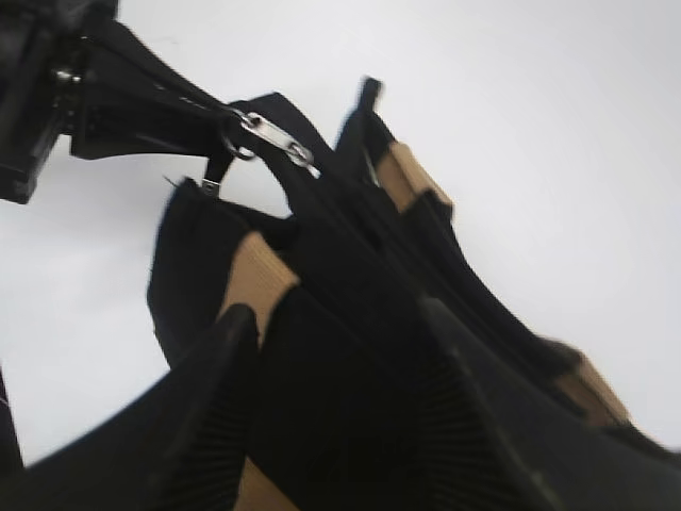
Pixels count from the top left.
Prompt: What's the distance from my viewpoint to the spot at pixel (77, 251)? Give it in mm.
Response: 370 mm

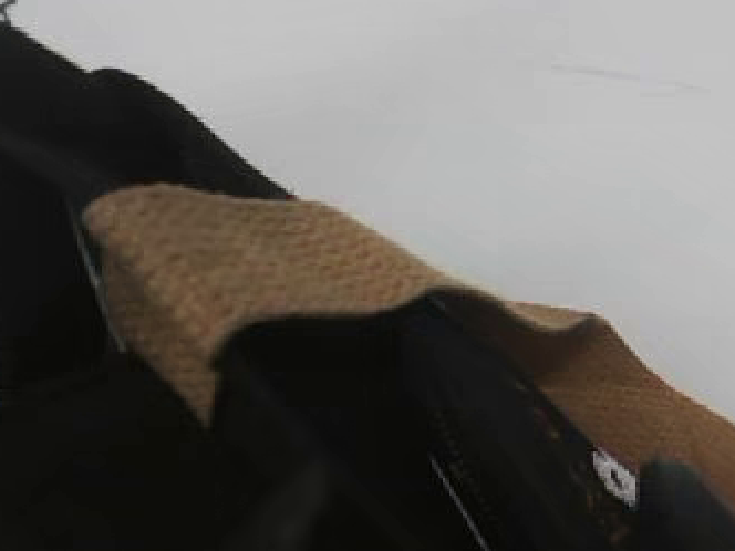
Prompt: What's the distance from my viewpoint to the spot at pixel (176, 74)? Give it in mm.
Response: 383 mm

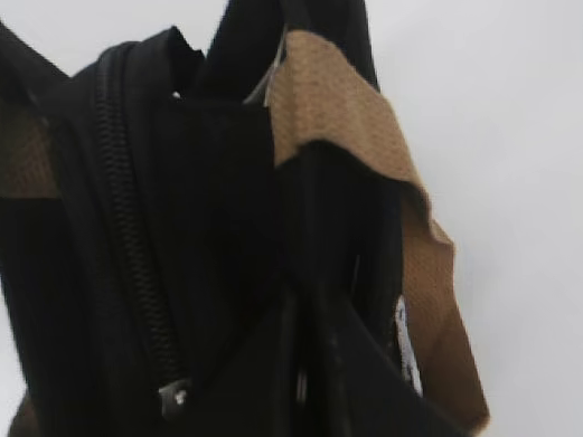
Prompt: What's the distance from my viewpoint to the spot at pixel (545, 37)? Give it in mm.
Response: 360 mm

